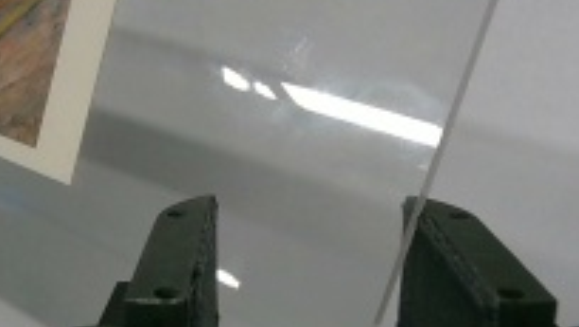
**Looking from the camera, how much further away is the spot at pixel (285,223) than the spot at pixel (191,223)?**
4.2 inches.

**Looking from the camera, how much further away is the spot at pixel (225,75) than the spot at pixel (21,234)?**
1.8 inches.

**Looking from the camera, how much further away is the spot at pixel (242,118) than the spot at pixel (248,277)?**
2.1 inches.

